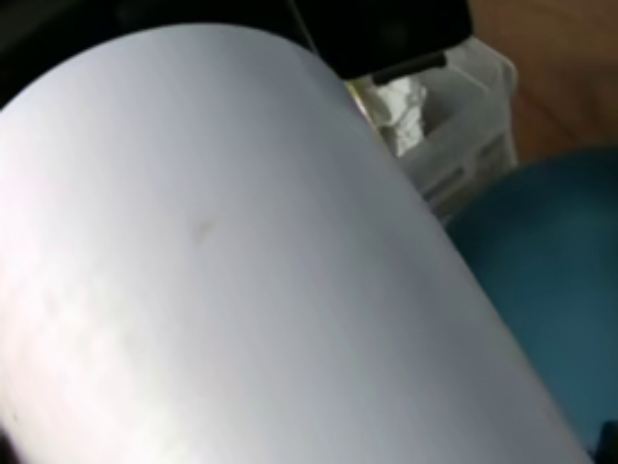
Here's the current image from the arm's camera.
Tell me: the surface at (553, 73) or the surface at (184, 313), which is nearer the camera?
the surface at (184, 313)
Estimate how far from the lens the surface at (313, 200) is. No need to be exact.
Roughly 93 millimetres from the viewpoint.
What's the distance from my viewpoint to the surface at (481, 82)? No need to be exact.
I'd estimate 464 millimetres.
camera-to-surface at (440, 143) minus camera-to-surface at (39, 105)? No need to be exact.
About 327 millimetres further away.
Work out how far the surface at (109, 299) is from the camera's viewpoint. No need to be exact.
Around 86 millimetres.
